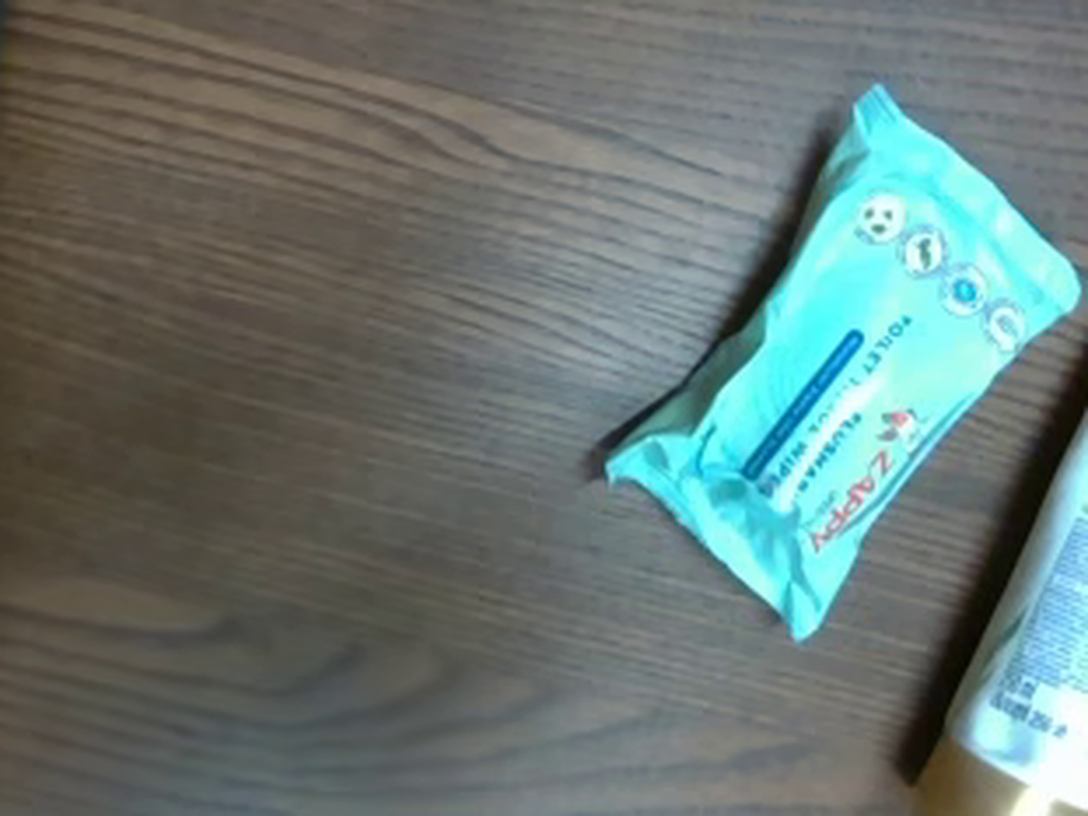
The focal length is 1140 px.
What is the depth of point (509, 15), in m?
0.322
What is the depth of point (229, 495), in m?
0.344
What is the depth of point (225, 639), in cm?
35.1
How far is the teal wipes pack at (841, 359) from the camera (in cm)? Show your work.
Physical span ≈ 12.4 cm
Opposite edges: (700, 538), (986, 179)
Span in pixels = √((986 - 700)² + (538 - 179)²) = 459 px
Depth = focal length · physical span / span in pixels = 1140 · 12.4 / 459 = 30.8 cm
